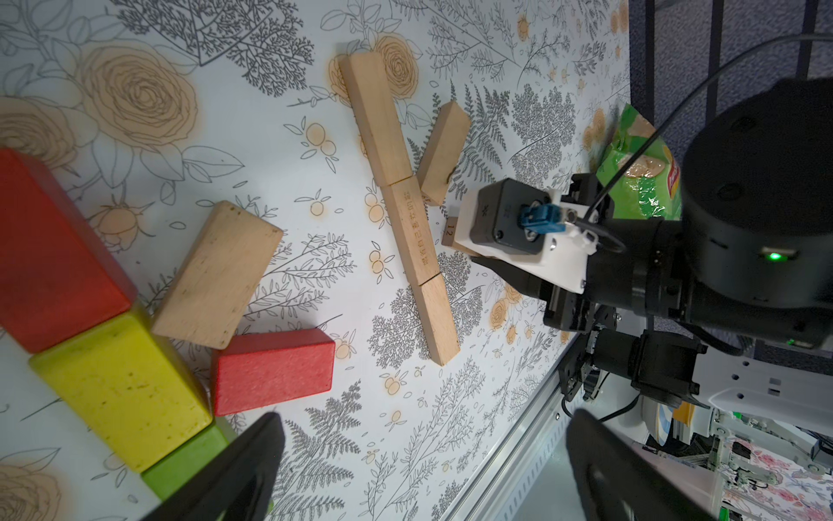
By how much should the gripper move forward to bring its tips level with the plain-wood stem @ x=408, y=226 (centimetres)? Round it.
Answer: 14 centimetres
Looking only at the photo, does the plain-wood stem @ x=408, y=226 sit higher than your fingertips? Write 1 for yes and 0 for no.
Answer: 1
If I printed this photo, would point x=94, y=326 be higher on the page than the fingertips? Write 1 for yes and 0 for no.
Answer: 1
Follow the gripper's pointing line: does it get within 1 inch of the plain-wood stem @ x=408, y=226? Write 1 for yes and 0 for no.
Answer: 1
